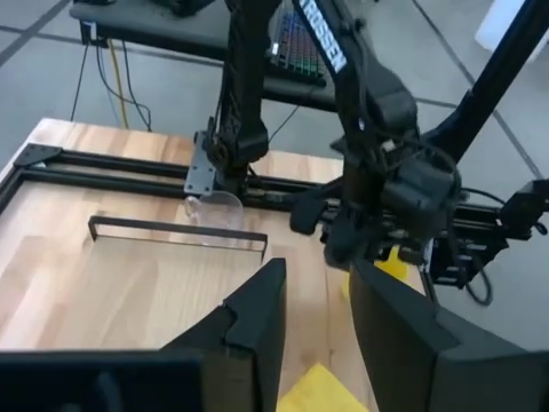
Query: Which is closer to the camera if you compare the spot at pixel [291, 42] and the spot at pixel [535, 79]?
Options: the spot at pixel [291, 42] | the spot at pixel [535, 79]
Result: the spot at pixel [291, 42]
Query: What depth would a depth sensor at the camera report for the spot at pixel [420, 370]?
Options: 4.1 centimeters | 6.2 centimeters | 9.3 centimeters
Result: 6.2 centimeters
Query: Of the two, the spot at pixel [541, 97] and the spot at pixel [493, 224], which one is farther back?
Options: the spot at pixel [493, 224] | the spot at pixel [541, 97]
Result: the spot at pixel [541, 97]
